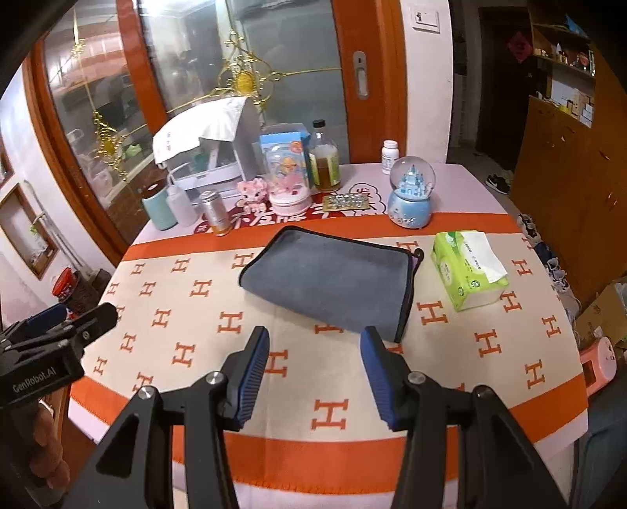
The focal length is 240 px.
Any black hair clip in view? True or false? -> False
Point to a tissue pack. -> <468, 269>
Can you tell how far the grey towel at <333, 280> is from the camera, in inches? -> 16.5 inches
